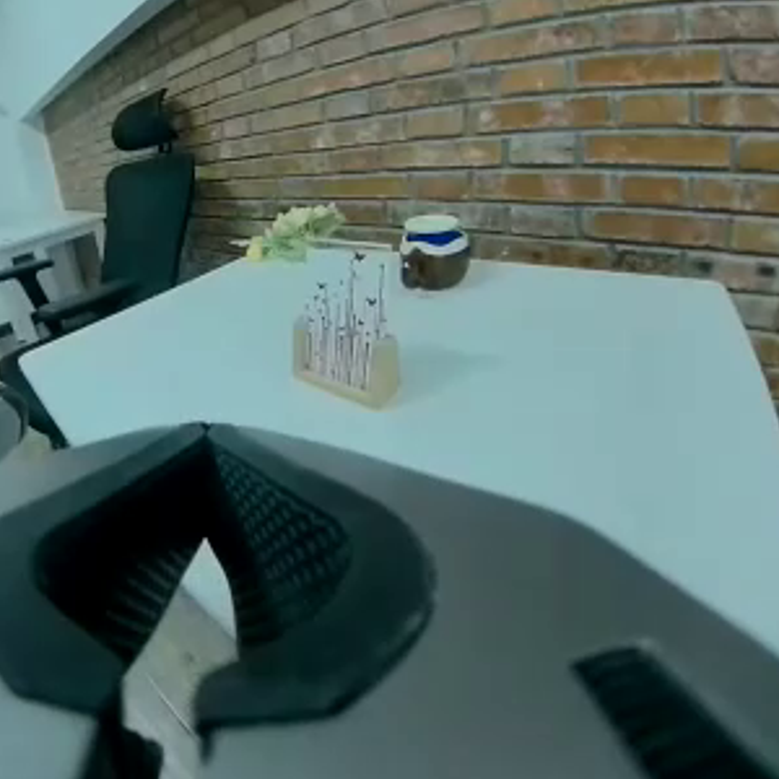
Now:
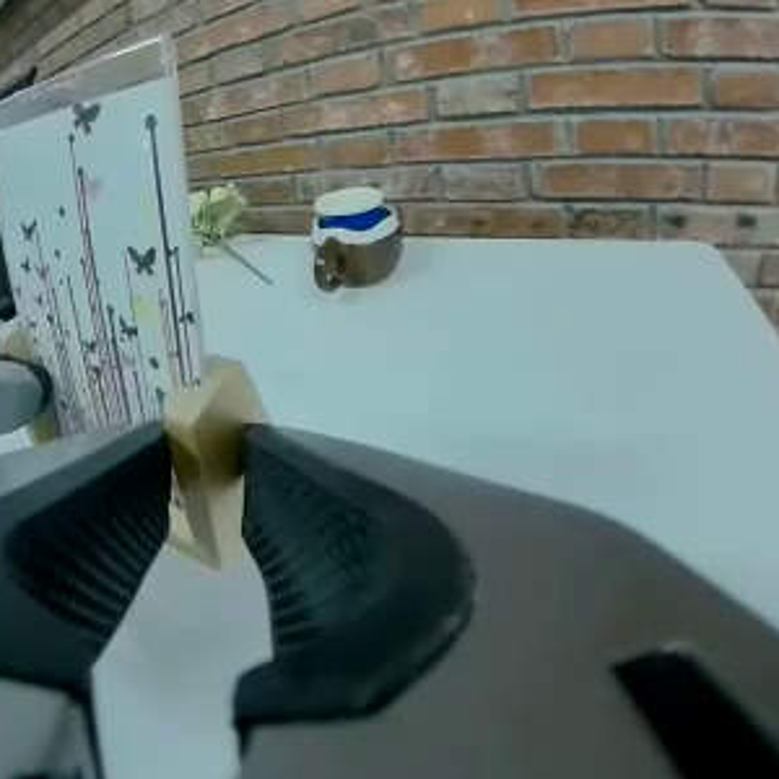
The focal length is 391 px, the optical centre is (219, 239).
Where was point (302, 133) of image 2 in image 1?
[396, 167]
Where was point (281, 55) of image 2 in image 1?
[385, 102]
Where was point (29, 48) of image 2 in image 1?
[157, 69]
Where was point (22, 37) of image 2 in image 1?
[150, 59]
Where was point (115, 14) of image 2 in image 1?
[242, 51]
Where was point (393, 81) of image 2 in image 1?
[475, 132]
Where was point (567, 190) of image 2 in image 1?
[611, 233]
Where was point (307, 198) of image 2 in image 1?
[396, 222]
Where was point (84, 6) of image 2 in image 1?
[213, 41]
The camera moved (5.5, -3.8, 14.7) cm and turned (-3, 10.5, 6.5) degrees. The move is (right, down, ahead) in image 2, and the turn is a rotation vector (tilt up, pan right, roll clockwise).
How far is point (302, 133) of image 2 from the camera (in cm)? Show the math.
Same point in image 1: (396, 167)
Lens distortion: too large to triangulate
Estimated depth ~ 63.8 cm
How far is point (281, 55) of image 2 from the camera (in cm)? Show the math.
Same point in image 1: (385, 102)
Lens distortion: too large to triangulate
Estimated depth ~ 60.1 cm
